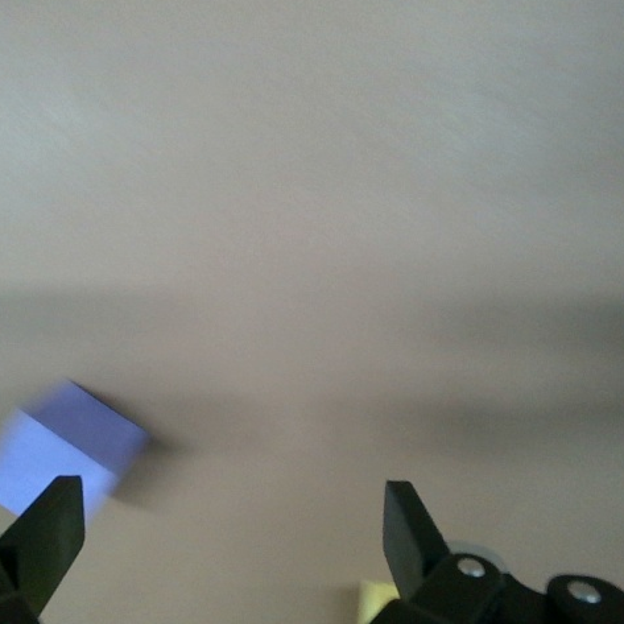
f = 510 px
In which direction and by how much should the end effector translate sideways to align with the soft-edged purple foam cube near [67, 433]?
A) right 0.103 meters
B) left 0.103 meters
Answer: B)
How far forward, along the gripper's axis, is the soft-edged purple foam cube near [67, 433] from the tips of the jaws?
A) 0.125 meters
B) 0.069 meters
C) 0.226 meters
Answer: A)
